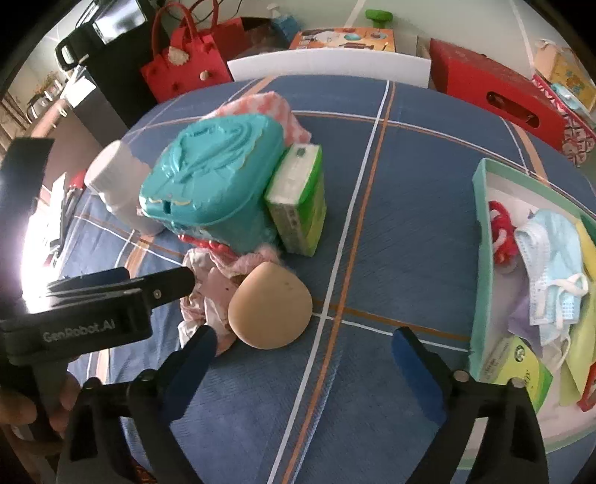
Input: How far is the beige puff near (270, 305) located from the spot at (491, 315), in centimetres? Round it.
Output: Roughly 15 centimetres in a straight line.
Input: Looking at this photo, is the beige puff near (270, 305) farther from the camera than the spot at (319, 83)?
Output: no
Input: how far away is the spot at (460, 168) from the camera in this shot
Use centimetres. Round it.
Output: I'd say 17 centimetres.
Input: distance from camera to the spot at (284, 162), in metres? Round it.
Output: 0.12 metres from the camera.
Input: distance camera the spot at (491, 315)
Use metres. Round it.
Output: Approximately 0.12 metres.
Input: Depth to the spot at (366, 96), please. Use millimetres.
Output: That's 236 millimetres.
